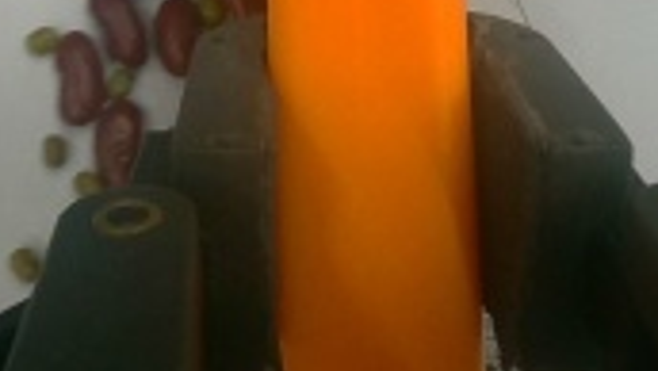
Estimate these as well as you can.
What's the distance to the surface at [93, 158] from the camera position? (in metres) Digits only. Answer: 0.138
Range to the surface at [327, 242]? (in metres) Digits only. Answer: 0.082
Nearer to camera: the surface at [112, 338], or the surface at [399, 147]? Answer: surface at [112, 338]
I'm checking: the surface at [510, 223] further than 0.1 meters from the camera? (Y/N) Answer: N.
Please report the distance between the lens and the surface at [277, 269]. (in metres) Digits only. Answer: 0.080
